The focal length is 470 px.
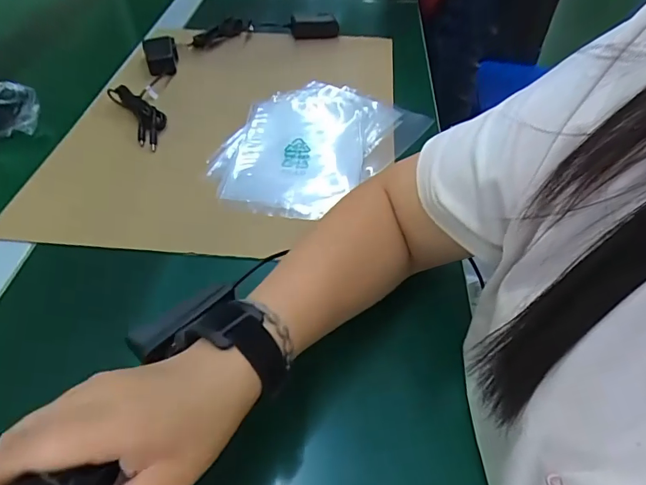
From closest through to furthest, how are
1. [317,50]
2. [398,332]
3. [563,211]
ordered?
[563,211], [398,332], [317,50]

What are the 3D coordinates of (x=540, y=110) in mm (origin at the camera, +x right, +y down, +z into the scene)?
(107, -65, 229)

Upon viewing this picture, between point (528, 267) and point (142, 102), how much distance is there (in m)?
0.526

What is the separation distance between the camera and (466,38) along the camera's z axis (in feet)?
3.071

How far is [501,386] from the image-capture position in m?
0.232

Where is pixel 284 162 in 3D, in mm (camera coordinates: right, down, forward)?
(-43, -90, 526)

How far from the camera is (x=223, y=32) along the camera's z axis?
0.739 m

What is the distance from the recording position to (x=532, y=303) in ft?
0.735

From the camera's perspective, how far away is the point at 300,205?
0.477 metres

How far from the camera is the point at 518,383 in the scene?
0.742 feet

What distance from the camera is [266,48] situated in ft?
2.514

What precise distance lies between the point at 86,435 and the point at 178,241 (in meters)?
0.410

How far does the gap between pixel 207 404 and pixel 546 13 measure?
5.165 ft

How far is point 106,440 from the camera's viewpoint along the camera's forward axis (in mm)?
194

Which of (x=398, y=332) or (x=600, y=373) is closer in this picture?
(x=600, y=373)

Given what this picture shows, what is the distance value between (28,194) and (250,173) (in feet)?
0.818

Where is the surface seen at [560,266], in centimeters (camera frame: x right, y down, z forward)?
(10.8, 1.1, 21.1)

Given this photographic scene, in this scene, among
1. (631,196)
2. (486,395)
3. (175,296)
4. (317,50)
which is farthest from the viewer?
(317,50)

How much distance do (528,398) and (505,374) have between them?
14 millimetres

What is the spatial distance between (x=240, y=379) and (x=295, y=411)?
133 millimetres

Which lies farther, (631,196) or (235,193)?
(235,193)

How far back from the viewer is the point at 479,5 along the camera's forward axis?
3.083ft

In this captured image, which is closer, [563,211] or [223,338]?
[563,211]
